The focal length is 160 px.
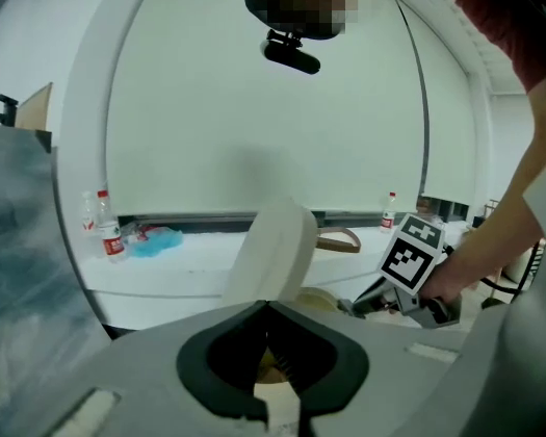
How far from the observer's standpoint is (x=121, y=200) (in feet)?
1.498

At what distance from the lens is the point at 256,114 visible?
0.522 meters

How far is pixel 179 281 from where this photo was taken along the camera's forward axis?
384 millimetres

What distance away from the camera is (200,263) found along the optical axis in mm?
429

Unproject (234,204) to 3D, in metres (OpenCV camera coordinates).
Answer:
(-0.147, -0.055, 0.590)

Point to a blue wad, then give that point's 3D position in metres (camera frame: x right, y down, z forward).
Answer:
[153, 240], at (-0.431, 0.077, 0.475)

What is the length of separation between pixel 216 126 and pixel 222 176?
0.600ft

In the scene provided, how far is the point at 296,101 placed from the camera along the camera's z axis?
1.778 feet

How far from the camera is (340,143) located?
0.637 metres

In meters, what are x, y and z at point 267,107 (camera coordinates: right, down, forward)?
(-0.015, -0.417, 0.524)

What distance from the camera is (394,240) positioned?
183 millimetres

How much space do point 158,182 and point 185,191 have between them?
0.362 feet

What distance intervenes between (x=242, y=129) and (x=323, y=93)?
385 millimetres

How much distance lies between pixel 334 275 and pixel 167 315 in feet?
1.934

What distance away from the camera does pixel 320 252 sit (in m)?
0.551

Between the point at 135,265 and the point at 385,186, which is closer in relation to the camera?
the point at 135,265

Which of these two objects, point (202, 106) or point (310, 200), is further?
point (310, 200)

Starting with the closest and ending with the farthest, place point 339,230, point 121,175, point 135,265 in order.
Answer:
point 135,265 → point 121,175 → point 339,230

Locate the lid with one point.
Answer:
[277,250]
